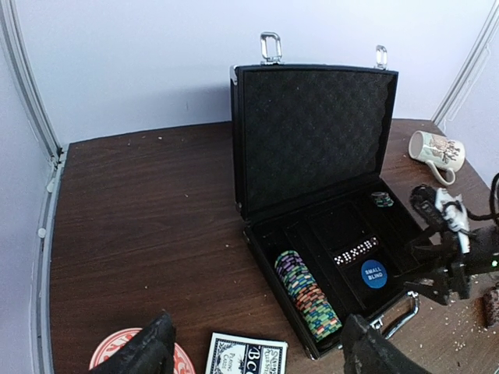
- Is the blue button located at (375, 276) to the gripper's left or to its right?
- The lateral correction needed for the blue button located at (375, 276) is to the right.
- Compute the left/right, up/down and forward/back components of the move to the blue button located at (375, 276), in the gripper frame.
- In the end effector's own frame, reaching the blue button located at (375, 276) takes a move of 18.2 centimetres to the right, 17.8 centimetres down and 21.9 centimetres forward.
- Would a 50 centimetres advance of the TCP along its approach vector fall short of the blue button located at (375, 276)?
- No
